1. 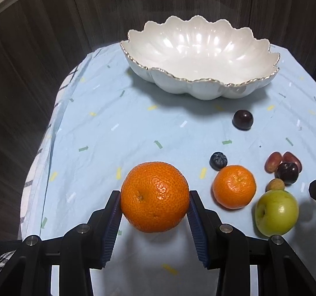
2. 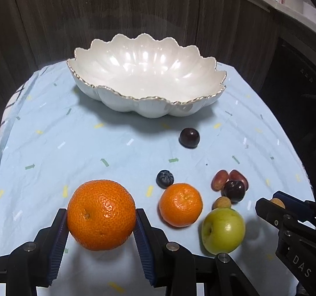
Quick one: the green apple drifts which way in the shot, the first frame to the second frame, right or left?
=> Left.
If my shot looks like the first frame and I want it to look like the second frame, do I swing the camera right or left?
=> Right.
